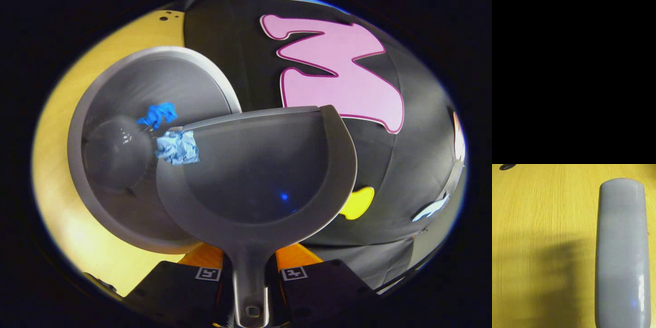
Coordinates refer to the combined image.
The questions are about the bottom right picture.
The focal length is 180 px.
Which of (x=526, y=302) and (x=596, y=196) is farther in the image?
(x=596, y=196)

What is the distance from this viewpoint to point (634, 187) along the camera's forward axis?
116 mm

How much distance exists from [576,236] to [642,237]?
0.192 meters

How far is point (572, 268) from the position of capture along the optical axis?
0.260 meters

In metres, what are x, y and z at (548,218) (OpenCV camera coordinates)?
(-0.049, -0.056, 0.315)

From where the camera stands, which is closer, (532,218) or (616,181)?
(616,181)

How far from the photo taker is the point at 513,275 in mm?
261

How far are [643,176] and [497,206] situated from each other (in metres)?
0.351

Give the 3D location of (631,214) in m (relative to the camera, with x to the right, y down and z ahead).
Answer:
(0.037, -0.024, 0.108)

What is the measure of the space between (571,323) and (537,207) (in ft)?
0.796

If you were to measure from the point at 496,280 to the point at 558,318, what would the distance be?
0.395 ft

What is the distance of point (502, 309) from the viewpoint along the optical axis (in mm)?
233

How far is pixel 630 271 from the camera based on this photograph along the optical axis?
3.72 inches

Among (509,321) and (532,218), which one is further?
(532,218)

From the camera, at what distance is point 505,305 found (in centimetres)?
23.6

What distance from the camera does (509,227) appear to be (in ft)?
1.027

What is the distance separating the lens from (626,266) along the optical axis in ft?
0.316
